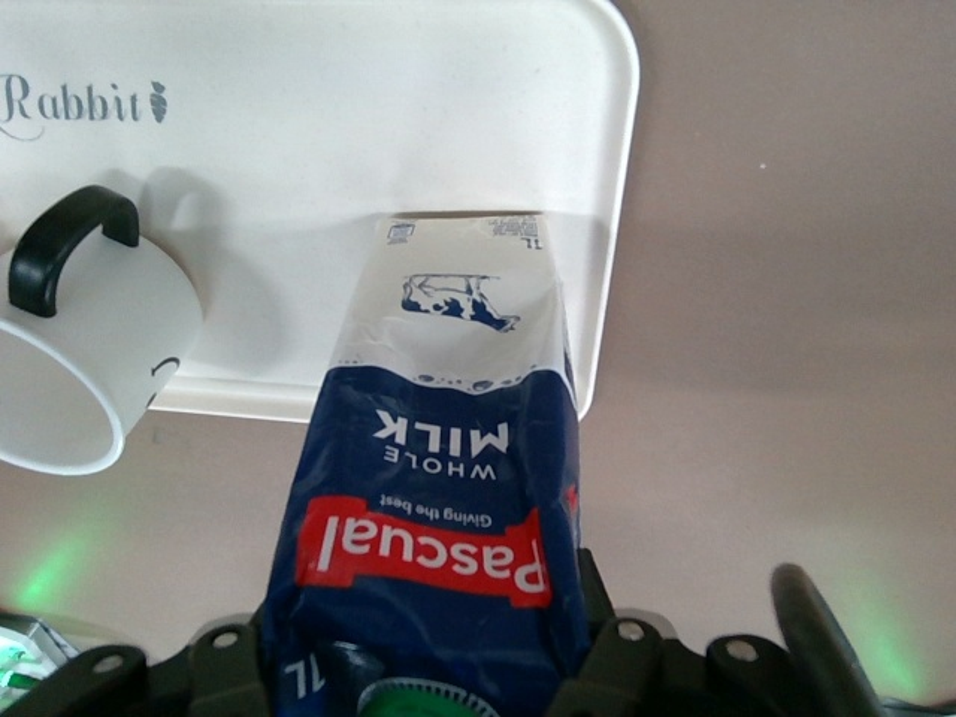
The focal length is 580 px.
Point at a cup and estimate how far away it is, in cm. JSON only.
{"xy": [100, 324], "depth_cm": 23.9}
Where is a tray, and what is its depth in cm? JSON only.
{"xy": [263, 130], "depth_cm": 24.5}
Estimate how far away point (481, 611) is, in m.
0.11
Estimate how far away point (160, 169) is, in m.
0.26
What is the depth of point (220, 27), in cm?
22.0
